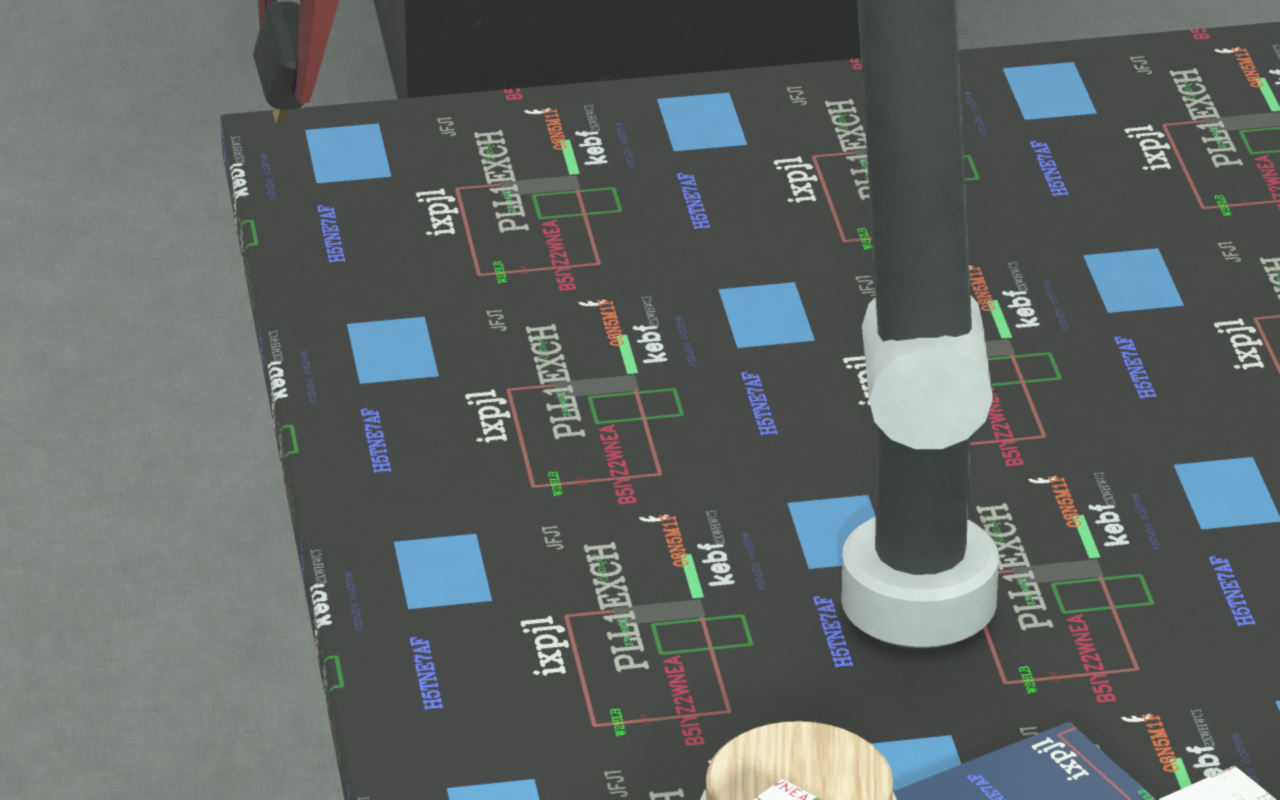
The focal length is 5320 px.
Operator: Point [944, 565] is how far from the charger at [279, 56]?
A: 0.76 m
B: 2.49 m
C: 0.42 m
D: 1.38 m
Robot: C
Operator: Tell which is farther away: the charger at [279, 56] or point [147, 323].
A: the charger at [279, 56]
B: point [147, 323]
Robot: B
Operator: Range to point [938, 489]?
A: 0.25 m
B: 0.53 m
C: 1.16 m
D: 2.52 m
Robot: D
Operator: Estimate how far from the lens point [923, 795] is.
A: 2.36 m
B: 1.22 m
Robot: A
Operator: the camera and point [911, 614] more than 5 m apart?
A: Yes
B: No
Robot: B
